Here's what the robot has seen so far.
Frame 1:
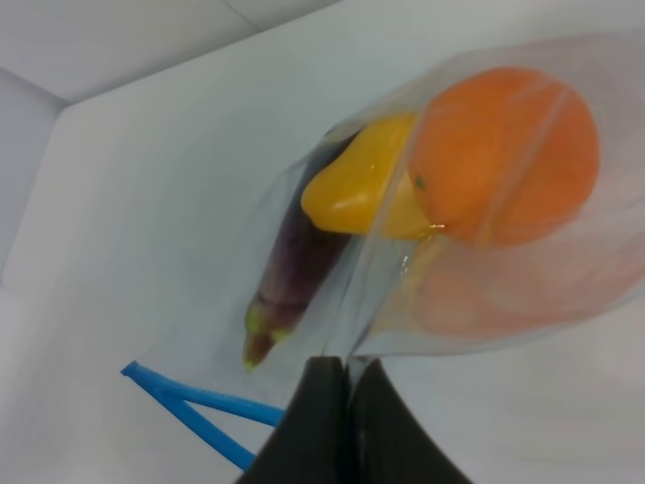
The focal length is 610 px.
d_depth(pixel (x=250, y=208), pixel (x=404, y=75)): 0.06 m
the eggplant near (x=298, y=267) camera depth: 0.37 m
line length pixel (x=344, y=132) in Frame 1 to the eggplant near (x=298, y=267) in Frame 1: 0.10 m
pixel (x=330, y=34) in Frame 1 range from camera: 0.45 m
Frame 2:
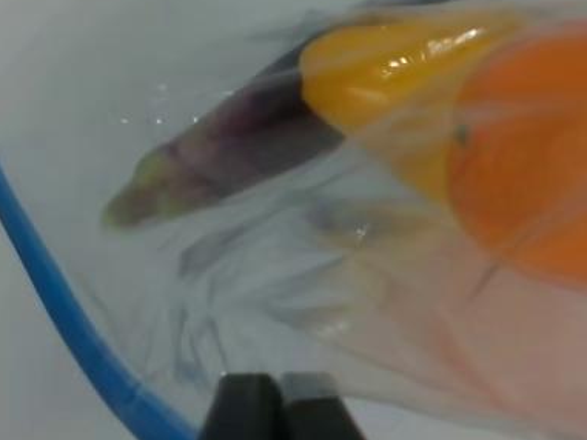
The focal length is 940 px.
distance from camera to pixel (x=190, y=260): 0.40 m
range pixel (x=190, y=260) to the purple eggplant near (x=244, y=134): 0.06 m
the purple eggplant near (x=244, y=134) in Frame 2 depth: 0.40 m
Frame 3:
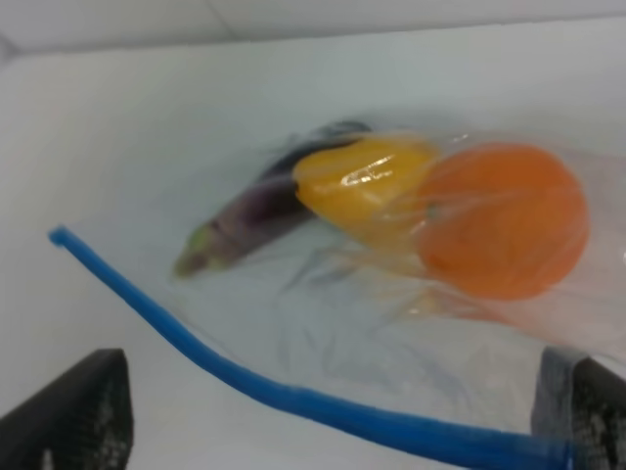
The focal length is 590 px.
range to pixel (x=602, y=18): 0.34 m
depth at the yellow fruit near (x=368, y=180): 0.33 m
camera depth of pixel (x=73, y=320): 0.44 m
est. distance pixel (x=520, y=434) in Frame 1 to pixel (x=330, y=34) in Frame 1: 0.30 m
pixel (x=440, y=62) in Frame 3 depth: 0.40 m
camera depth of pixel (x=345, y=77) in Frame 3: 0.43 m
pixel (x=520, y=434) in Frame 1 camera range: 0.28 m
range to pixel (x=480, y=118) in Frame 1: 0.26 m
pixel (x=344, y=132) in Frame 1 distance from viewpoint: 0.41 m
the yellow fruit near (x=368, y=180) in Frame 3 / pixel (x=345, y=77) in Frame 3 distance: 0.13 m
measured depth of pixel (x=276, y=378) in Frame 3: 0.34 m
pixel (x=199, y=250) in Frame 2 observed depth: 0.40 m
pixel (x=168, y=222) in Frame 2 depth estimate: 0.42 m
